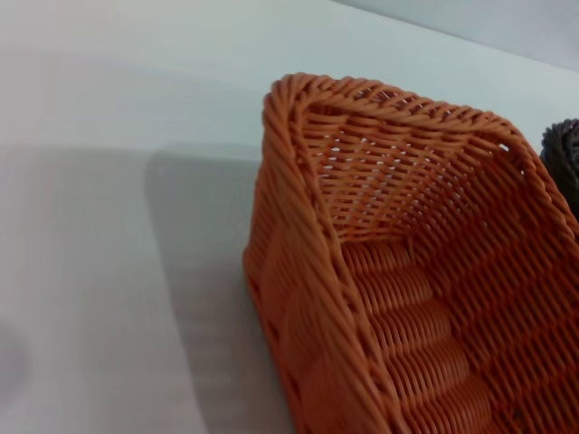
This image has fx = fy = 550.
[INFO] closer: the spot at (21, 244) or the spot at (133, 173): the spot at (21, 244)
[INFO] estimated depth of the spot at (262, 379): 277 mm
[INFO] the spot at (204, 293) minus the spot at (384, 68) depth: -227 mm
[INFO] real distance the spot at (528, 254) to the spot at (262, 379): 172 mm
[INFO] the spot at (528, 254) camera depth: 325 mm
